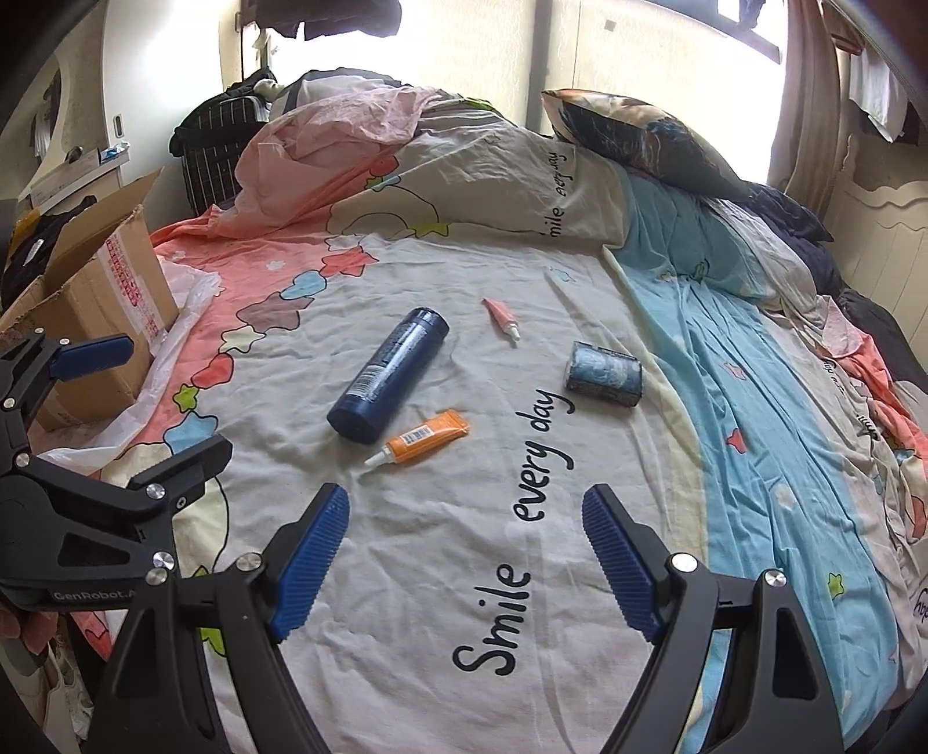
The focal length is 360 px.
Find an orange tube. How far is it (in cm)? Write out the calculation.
Pixel: (449, 425)
Edges: (365, 465), (463, 419)
Size in the image = sqrt((463 - 365)^2 + (465 - 419)^2) = 108 px
Physical size ≈ 7.6 cm
Depth = focal length * physical size / size in the image = 360 * 7.6 / 108 = 25.3 cm
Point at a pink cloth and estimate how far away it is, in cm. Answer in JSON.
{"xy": [301, 163], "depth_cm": 45.4}
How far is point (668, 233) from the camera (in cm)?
45.8
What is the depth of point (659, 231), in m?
0.459
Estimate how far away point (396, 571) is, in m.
0.185
